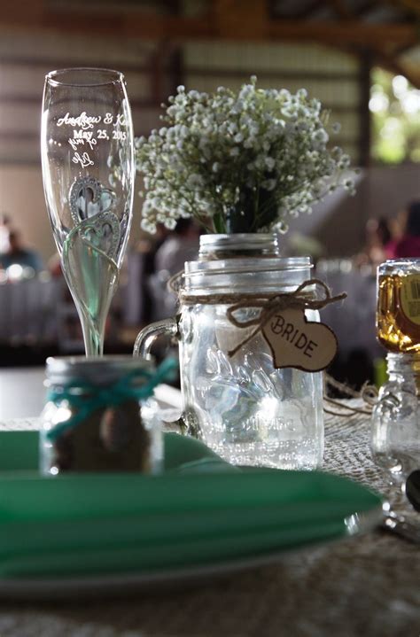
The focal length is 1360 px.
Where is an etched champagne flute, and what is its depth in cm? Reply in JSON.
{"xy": [89, 185], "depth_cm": 87.4}
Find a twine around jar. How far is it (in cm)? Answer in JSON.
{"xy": [264, 306], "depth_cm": 79.3}
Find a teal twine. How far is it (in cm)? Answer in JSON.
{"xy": [107, 395], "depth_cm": 62.6}
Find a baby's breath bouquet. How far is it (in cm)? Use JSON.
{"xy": [239, 160], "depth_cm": 86.7}
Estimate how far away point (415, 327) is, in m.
0.786
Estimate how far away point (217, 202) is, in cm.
88.5
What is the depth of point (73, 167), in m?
0.874
